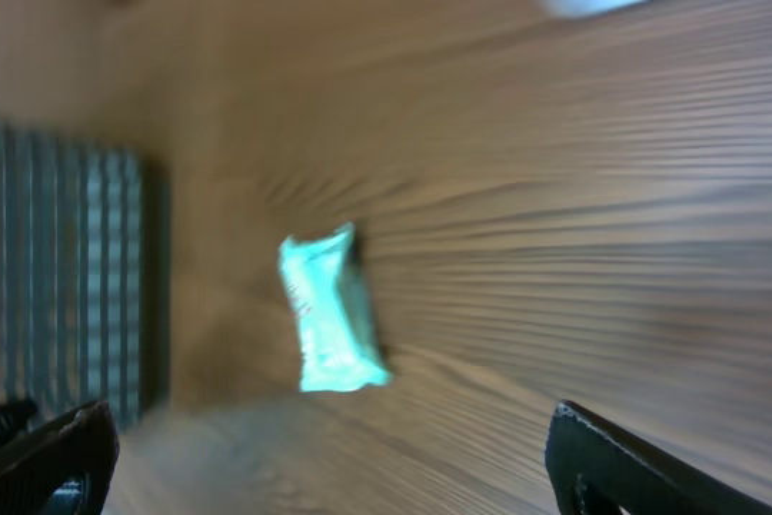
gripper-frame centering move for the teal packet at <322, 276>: left 0.3 in; down 3.5 in
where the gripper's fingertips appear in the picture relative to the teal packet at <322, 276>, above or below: below
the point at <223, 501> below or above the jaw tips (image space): below
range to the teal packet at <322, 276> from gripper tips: 10.0 in
